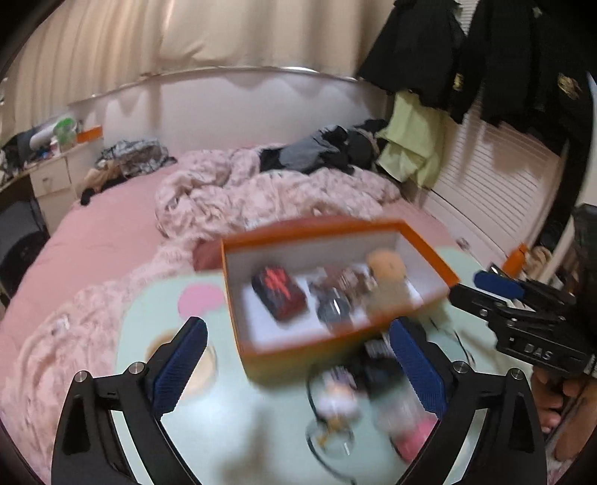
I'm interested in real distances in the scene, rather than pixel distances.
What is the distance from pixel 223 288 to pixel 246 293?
3.4cm

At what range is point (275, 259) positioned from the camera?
10.22 inches

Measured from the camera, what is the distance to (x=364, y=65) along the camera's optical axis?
944 mm

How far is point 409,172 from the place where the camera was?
0.98m

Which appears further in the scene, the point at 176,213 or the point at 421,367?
the point at 176,213

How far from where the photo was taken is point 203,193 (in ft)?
2.13

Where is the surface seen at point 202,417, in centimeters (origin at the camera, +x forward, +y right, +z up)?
(14.9, -8.3, -14.0)

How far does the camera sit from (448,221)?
0.92 meters

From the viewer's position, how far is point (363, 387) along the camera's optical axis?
0.539ft

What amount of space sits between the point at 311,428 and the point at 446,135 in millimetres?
1205

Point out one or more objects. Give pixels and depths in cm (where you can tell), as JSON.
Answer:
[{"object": "crumpled quilt", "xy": [261, 194], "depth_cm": 64.8}, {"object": "tan plush", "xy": [388, 269], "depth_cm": 26.5}, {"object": "cluttered nightstand", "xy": [52, 175]}, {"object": "orange box", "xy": [317, 228], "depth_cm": 26.0}, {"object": "pale green mat", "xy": [224, 429], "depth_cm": 14.4}]

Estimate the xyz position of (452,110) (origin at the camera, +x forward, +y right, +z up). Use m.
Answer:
(0.585, 0.568, 0.532)

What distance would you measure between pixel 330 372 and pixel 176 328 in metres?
0.16

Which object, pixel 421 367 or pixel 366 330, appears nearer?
pixel 421 367

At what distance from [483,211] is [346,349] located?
0.94 metres

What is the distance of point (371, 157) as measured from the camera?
1126 mm

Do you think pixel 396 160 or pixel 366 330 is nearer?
pixel 366 330

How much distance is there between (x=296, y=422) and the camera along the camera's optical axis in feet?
0.51
